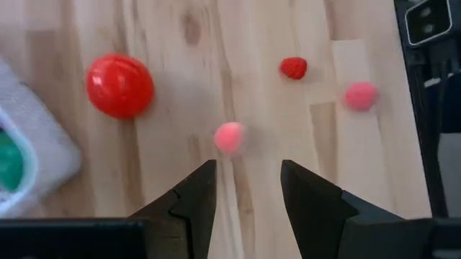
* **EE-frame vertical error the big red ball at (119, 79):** up by 1.2 inches
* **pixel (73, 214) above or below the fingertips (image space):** below
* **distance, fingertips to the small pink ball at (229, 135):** 4.3 inches
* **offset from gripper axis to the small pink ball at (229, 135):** left by 0.5 inches, then down by 0.9 inches
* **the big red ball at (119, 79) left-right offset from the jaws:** left by 4.1 inches
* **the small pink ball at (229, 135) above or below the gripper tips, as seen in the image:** above
